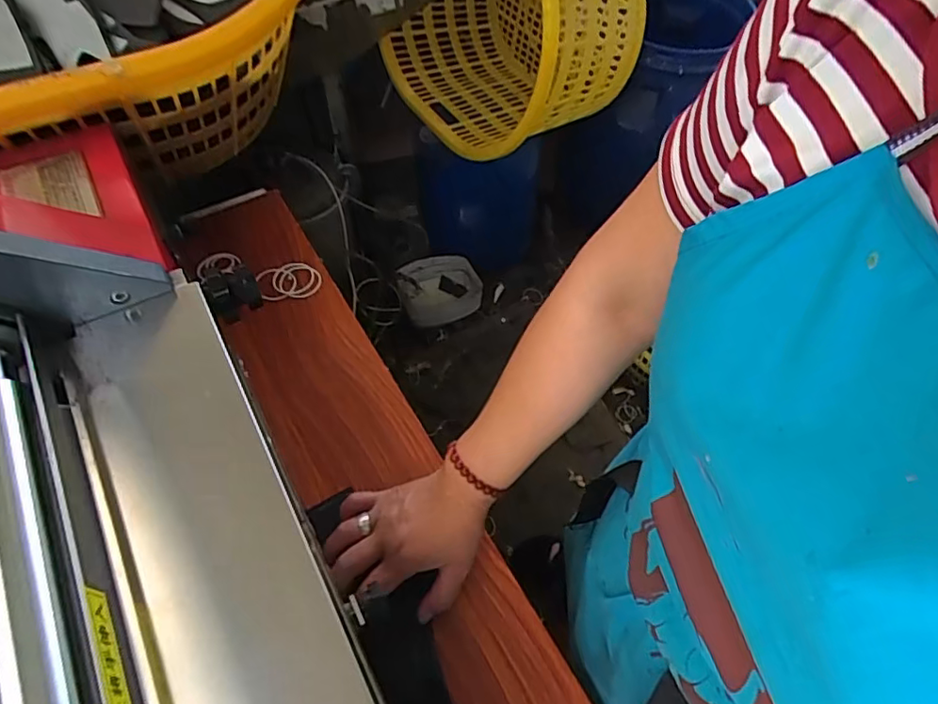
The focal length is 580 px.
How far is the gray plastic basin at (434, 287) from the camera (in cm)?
153.0
